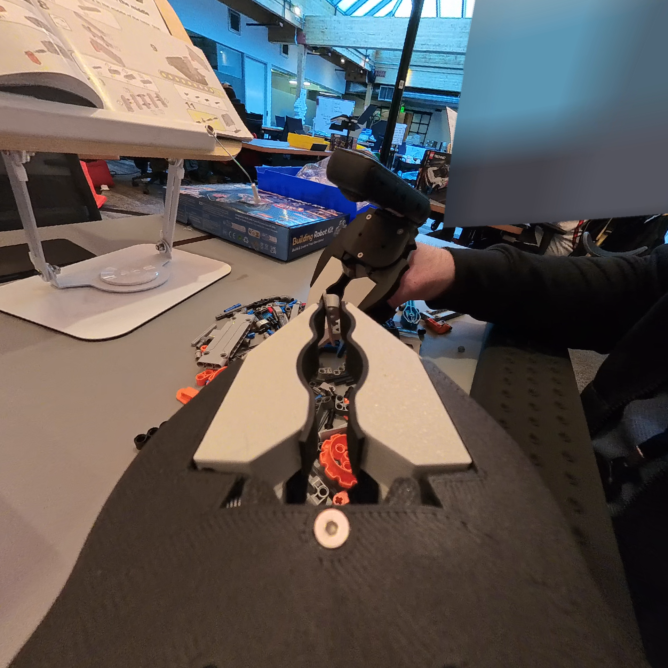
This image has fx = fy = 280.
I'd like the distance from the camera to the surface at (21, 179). 23.4 cm
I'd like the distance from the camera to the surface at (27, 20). 20.1 cm
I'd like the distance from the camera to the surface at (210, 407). 7.7 cm
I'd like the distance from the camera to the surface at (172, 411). 22.0 cm
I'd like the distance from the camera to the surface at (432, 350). 34.3 cm
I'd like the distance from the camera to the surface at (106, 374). 23.8 cm
